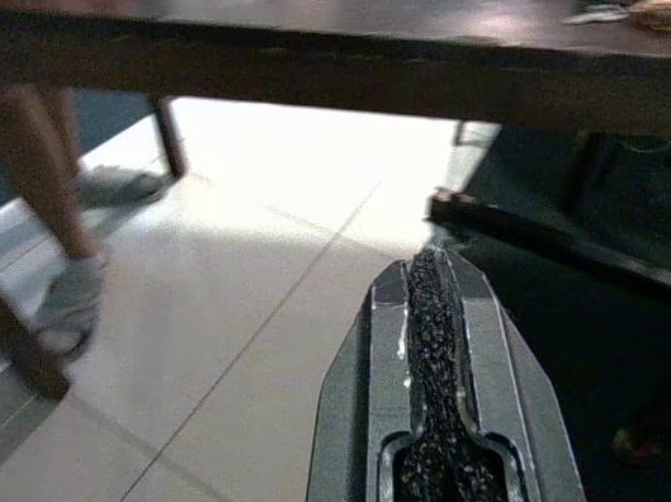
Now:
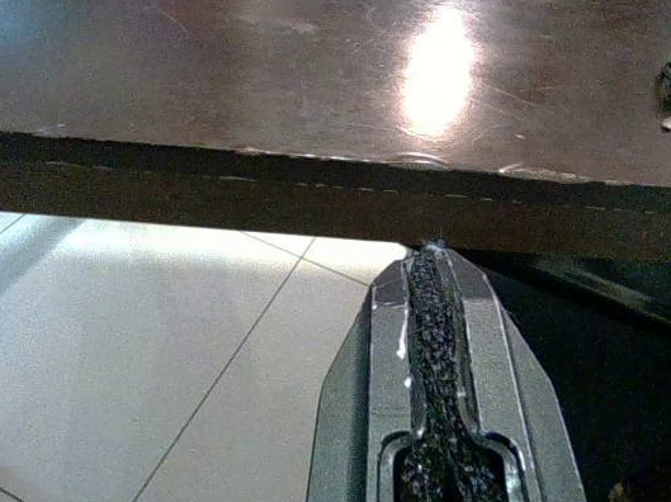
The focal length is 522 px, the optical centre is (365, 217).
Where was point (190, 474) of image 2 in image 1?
[235, 406]
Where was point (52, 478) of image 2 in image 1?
[120, 403]
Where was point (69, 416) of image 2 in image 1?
[134, 356]
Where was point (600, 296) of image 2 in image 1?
[607, 264]
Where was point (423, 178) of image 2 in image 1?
[395, 43]
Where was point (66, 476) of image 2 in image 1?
[131, 402]
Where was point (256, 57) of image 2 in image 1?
out of view
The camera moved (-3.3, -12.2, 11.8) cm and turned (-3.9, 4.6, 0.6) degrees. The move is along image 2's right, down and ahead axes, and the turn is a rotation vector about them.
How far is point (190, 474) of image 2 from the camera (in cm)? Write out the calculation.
Match in image 1: (235, 406)
Lens distortion: small
Without the rotation = (235, 406) rotated by (3.9, -4.6, -0.6) degrees = (195, 372)
Shift in y = 372 - 474 = -102 px
Pixels from centre = 372 - 217 = 155 px
Depth = (focal length × move down - pixels from centre × move ahead) / shift = (522 × (-12.2) - 155 × 11.8) / (-102) = (-6368.4 - 1829) / (-102) = -8197.4 / (-102) = 80.4 cm
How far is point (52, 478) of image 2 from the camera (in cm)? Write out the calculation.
Match in image 1: (120, 403)
Lens distortion: small
Without the rotation = (120, 403) rotated by (3.9, -4.6, -0.6) degrees = (75, 373)
Shift in y = 373 - 478 = -105 px
Pixels from centre = 373 - 217 = 156 px
Depth = (focal length × move down - pixels from centre × move ahead) / shift = (522 × (-12.2) - 156 × 11.8) / (-105) = (-6368.4 - 1840.8) / (-105) = -8209.2 / (-105) = 78.2 cm
